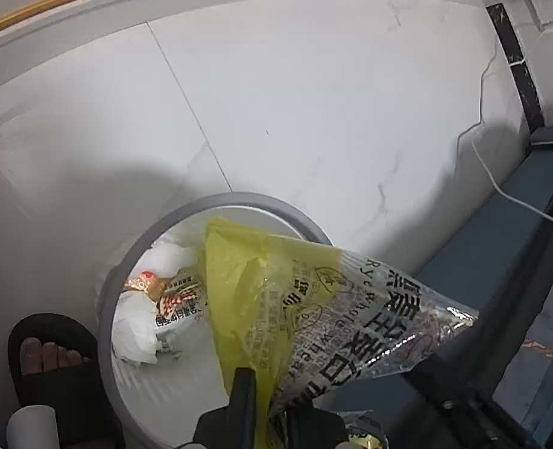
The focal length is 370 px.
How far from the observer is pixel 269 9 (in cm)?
51.9

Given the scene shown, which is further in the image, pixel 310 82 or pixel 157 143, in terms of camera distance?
pixel 310 82

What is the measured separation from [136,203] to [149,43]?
0.213 metres

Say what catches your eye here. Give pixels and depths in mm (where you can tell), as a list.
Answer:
- bin [263, 203]: 249 mm
- black slipper [58, 363]: 310 mm
- white tiled floor [299, 109]: 543 mm
- wrapper [329, 314]

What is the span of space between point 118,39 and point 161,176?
19.3 cm

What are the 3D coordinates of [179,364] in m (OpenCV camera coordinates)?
(-0.109, 0.154, 0.382)

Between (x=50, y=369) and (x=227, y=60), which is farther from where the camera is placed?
(x=227, y=60)

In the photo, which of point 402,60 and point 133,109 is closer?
point 133,109

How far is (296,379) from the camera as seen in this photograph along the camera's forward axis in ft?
0.320

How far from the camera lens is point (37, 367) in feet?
0.980

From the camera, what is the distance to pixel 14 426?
0.663ft

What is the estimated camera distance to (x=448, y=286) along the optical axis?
1.720 ft

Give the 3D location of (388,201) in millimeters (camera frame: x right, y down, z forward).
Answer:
(197, -45, 636)

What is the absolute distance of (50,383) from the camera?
0.940 ft

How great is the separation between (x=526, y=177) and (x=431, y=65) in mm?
375

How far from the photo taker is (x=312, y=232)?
10.85 inches

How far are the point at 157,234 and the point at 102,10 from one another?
0.918 feet

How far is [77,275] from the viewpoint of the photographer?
372mm
